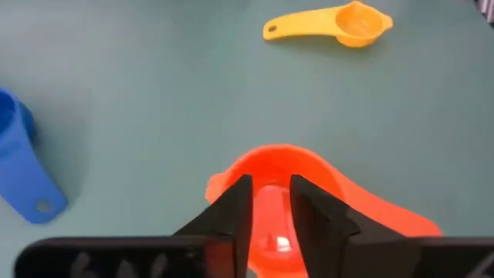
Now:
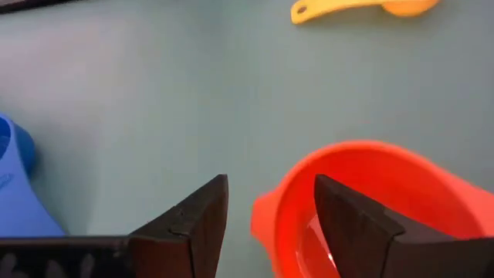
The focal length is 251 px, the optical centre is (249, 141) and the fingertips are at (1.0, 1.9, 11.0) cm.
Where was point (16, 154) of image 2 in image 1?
[23, 126]
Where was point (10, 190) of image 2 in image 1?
[11, 157]
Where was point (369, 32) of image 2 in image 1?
[322, 57]
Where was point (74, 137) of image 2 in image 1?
[69, 115]
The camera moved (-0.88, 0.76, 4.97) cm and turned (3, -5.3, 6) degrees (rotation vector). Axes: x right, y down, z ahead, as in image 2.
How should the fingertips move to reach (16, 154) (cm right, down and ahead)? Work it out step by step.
Match in image 1: (23, 126)
Lens distortion: small
Without the rotation = (23, 126) rotated by (-3, 5.3, -6) degrees = (62, 161)
Disparity in x = 62 − 16 = 46 px
Pixels from centre = 62 − 249 = -187 px
Depth = (focal length × move right − pixels from centre × move ahead) ÷ disparity = (251 × (-0.88) − (-187) × 4.97) ÷ 46 = (-220.88 − (-929.39)) ÷ 46 = 708.51 ÷ 46 = 15.4 cm
Right of the camera ≈ -14.5 cm
Down from the camera ≈ 0.8 cm
Offset = (right, down, depth) − fingertips = (-14.5, 0.8, 15.4) − (1.0, 1.9, 11.0) = (-15.5, -1.1, 4.4) cm
Would closing now pinch that exact spot? no
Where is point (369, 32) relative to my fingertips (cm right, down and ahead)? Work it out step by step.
Match in image 1: (322, 57)
Lens distortion: small
Without the rotation = (322, 57) rotated by (-3, 5.3, -6) degrees = (338, 61)
Disparity in x = 338 − 369 = -31 px
Pixels from centre = 338 − 249 = 89 px
Depth = (focal length × move right − pixels from centre × move ahead) ÷ disparity = (251 × (-0.88) − 89 × 4.97) ÷ (-31) = (-220.88 − 442.33) ÷ (-31) = -663.21 ÷ (-31) = 21.4 cm
Right of the camera ≈ 10.4 cm
Down from the camera ≈ -9.4 cm
Offset = (right, down, depth) − fingertips = (10.4, -9.4, 21.4) − (1.0, 1.9, 11.0) = (9.4, -11.3, 10.4) cm
Would closing now pinch that exact spot? no
